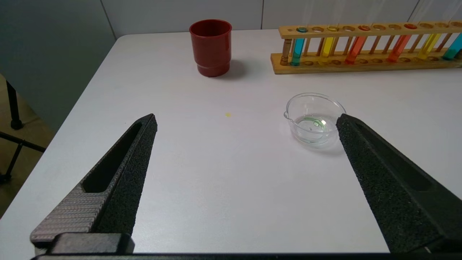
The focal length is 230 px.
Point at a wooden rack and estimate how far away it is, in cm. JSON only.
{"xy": [371, 61], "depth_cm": 48.4}
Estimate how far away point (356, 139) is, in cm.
10.5
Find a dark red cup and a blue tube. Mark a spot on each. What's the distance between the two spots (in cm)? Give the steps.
Dark red cup: pixel (214, 60), depth ≈ 45.6 cm
Blue tube: pixel (300, 40), depth ≈ 44.3 cm
Offset across the image ≈ 17.0 cm
Depth offset = 45.6 - 44.3 = 1.3 cm
Total distance = sqrt(offset across the image^2 + depth offset^2) = sqrt(17.0^2 + 1.3^2) = 17.0 cm
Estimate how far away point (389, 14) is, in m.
0.612
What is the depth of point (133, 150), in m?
0.092
